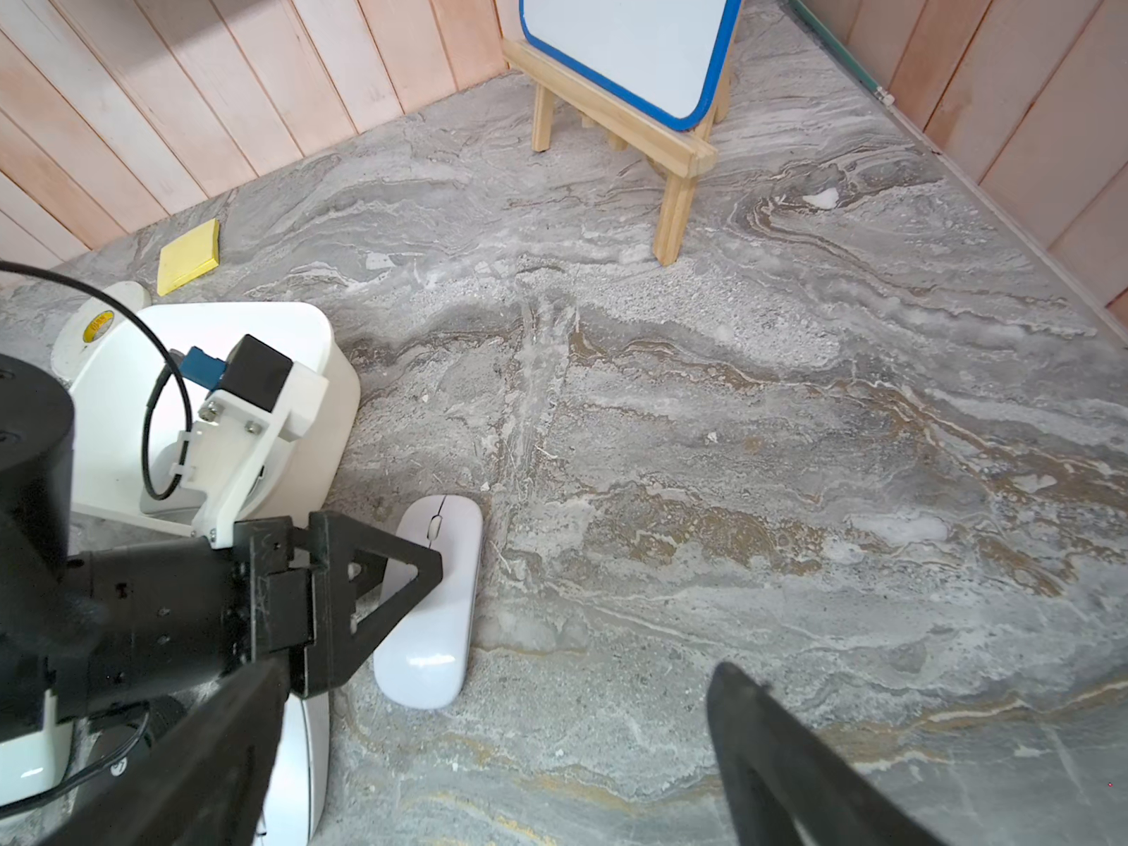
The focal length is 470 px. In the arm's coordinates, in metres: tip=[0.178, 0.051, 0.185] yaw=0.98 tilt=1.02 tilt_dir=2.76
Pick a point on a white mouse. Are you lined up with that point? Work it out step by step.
White mouse: pixel (419, 659)
Where the gripper would land if it went straight down: (605, 701)
Offset right in the image ≈ -0.103 m
Offset up in the image ≈ 0.019 m
Image right, in the arm's axes = (cos(yaw), sin(yaw)) = (cos(0.98), sin(0.98)) = (0.557, 0.830)
Image up, in the arm's axes = (-sin(yaw), cos(yaw)) = (-0.830, 0.557)
Move = offset right * image right + offset up * image up = -0.103 * (0.557, 0.830) + 0.019 * (-0.830, 0.557) = (-0.073, -0.075) m
Target = tip + move = (0.178, 0.051) + (-0.073, -0.075) = (0.105, -0.024) m
Distance to move = sqrt((-0.073)^2 + (-0.075)^2) = 0.105 m
Lined up (within 0.02 m)? 0.105 >= 0.02, so no
